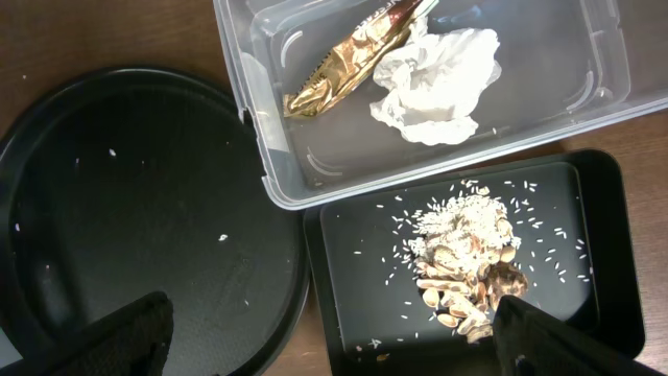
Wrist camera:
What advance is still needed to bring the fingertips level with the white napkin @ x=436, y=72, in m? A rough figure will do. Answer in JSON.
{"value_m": 0.22}
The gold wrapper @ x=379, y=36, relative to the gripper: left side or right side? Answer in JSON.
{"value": "right"}
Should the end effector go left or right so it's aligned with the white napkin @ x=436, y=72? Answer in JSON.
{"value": "right"}
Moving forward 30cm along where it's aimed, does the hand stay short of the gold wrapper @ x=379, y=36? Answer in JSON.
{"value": false}
